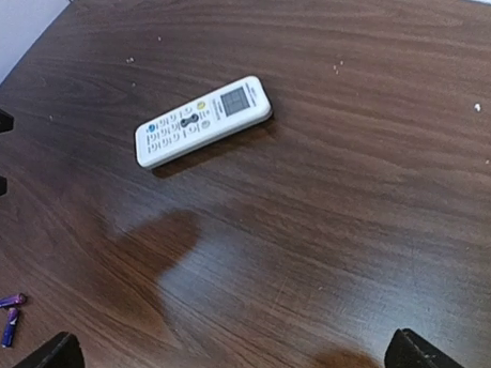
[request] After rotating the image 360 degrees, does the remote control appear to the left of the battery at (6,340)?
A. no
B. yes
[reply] A
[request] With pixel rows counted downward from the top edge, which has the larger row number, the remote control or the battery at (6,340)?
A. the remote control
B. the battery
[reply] B
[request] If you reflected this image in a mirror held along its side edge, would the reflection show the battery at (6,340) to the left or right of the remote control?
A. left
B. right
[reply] B
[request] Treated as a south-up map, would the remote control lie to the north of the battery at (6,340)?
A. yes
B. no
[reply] B
